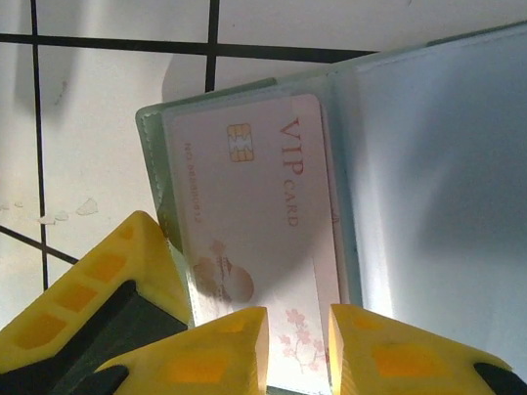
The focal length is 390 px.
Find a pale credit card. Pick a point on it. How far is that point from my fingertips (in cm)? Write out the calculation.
Where the fingertips would meet: at (297, 325), depth: about 9.3 cm
Pale credit card: at (248, 161), depth: about 11.7 cm
Ahead = object depth - fingertip depth = 11.7 - 9.3 = 2.4 cm
Right of the fingertips: about -1.4 cm
Down from the fingertips: about -4.1 cm
Total distance = sqrt(ahead^2 + right^2 + down^2) = sqrt(2.4^2 + (-1.4)^2 + (-4.1)^2) = 5.0 cm
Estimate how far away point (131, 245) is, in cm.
12.3
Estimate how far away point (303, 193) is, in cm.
11.0
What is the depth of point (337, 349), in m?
0.08
